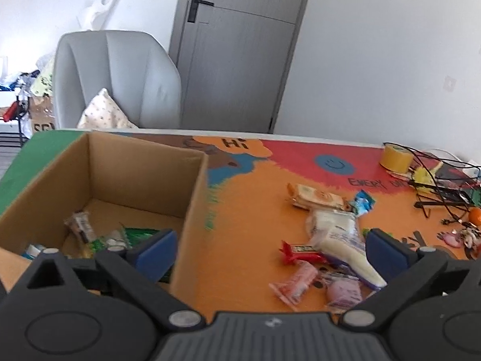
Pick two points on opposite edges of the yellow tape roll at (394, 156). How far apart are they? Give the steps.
Actual size ≈ 6.0 cm
Edge pixels: (391, 171), (400, 148)
Size in the image = √((400 - 391)² + (171 - 148)²) = 25 px
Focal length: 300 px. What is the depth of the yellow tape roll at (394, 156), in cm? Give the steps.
Distance = focal length × actual size / size in the image = 300 × 6.0 / 25 = 72.0 cm
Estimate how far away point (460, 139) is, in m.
0.889
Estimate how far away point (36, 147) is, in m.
0.408
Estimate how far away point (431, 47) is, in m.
0.997
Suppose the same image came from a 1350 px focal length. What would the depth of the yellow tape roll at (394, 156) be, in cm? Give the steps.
Distance = focal length × actual size / size in the image = 1350 × 6.0 / 25 = 324.0 cm
